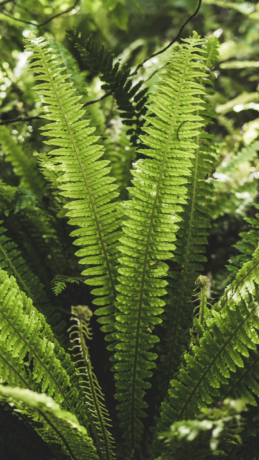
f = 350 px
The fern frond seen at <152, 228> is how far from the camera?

Approx. 20.2 in

